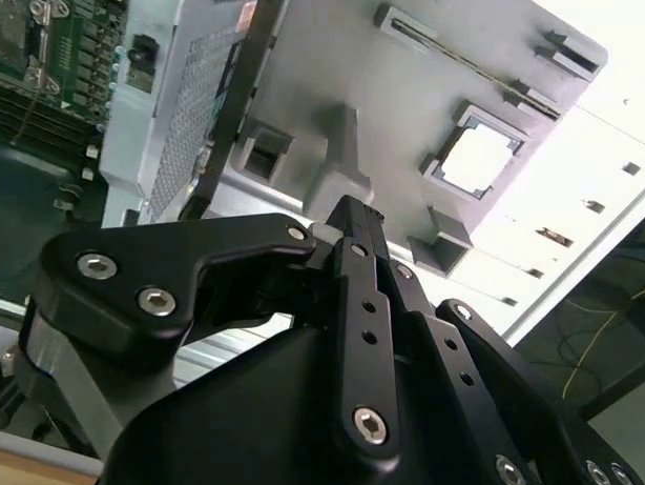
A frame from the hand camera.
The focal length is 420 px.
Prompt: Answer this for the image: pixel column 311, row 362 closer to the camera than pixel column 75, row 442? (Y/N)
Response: Y

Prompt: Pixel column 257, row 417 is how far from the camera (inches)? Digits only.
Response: 2.6

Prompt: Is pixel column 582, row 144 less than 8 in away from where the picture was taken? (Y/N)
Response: N

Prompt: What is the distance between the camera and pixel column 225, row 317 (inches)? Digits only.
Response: 4.2

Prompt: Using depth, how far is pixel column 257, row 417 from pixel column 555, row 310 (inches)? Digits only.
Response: 63.1

